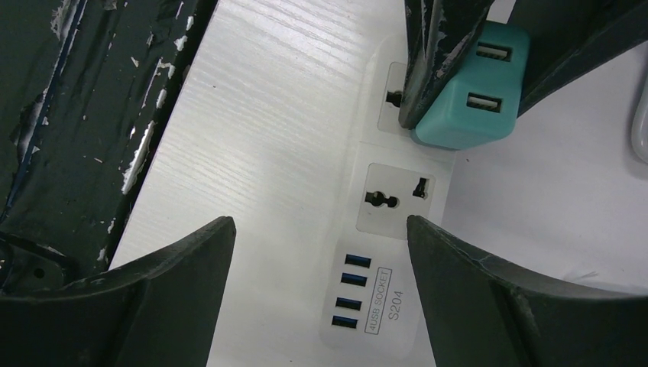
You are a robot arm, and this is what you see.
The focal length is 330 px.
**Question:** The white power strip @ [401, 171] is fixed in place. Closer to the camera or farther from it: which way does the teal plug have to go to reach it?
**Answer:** farther

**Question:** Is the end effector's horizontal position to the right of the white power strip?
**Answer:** nope

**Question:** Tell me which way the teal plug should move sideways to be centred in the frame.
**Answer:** left

